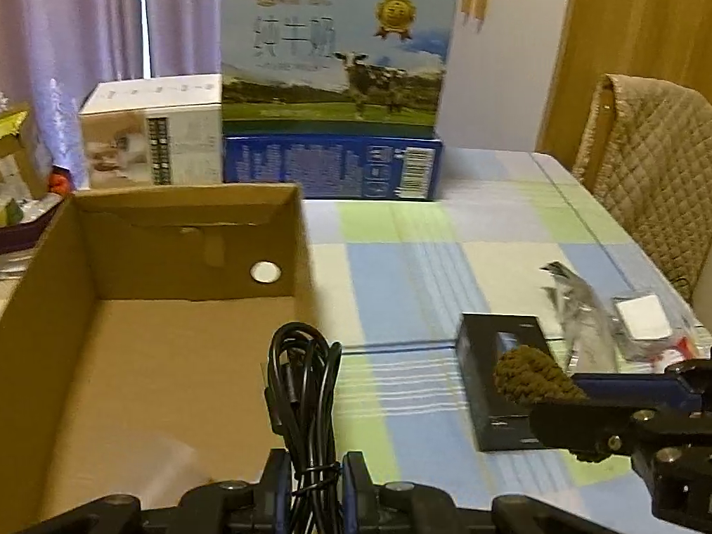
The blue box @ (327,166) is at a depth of 64.6 cm.
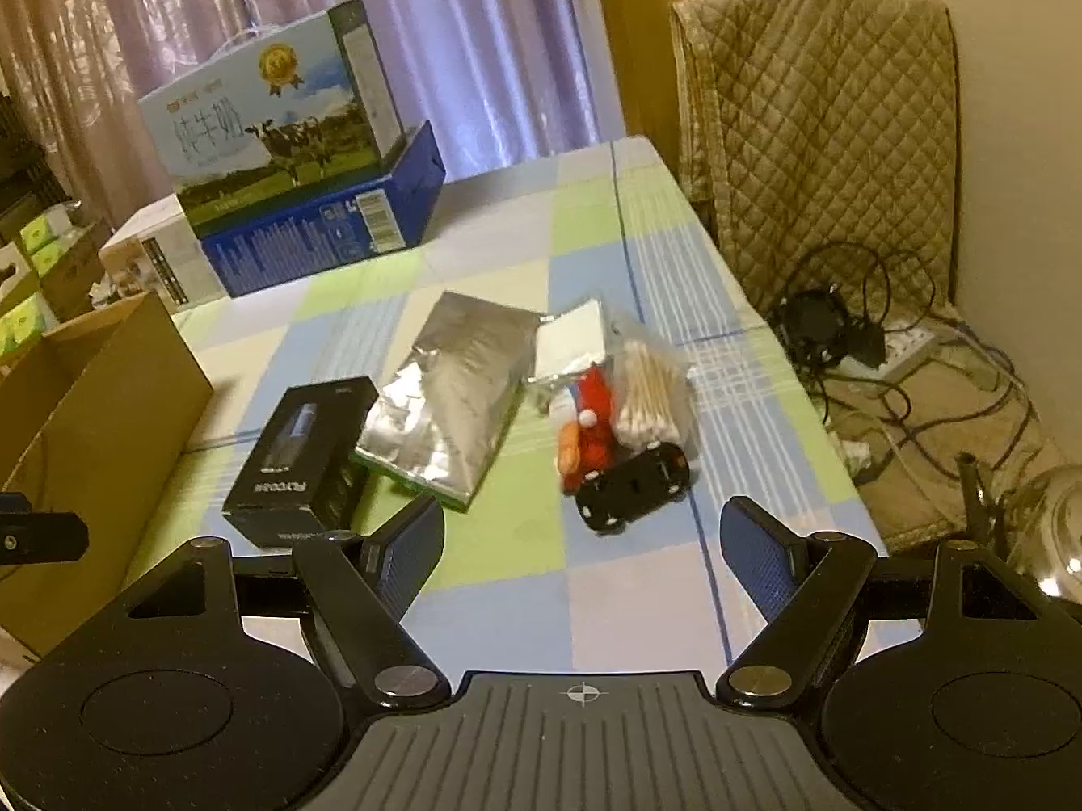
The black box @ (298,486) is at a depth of 34.4 cm.
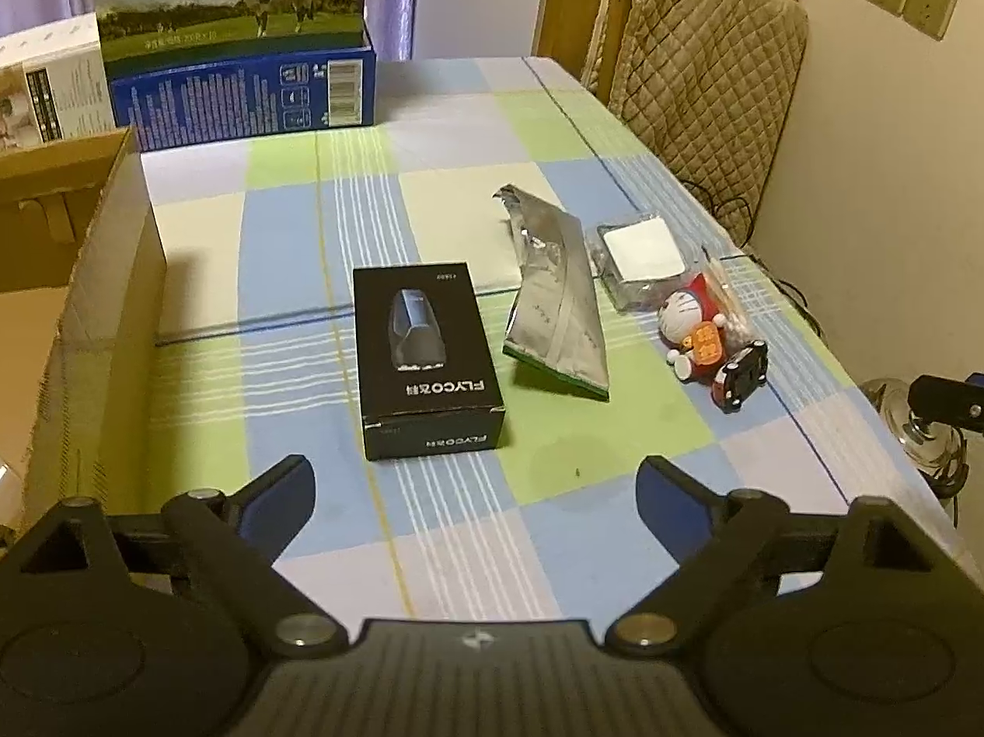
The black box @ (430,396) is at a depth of 31.4 cm.
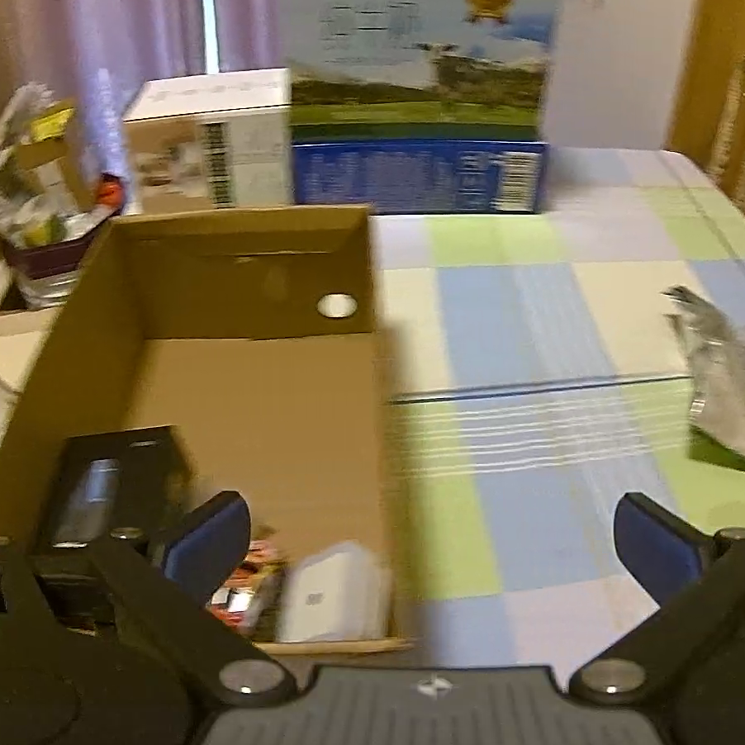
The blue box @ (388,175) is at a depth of 65.2 cm.
